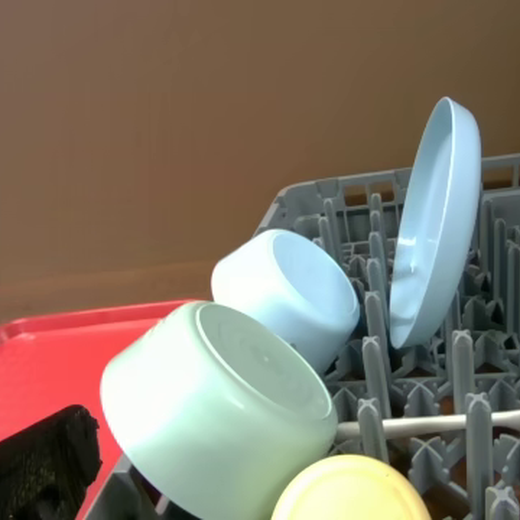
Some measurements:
Prompt: how far left-right is the yellow cup near (348, 488) relative to the hand
Response: 1.1cm right

Prompt: How far does the hand have to reach forward to get level with the yellow cup near (348, 488)?
Response: 4.8cm

Prompt: To get the yellow cup near (348, 488) straight ahead of the gripper, up or down in its camera view?
Response: Down

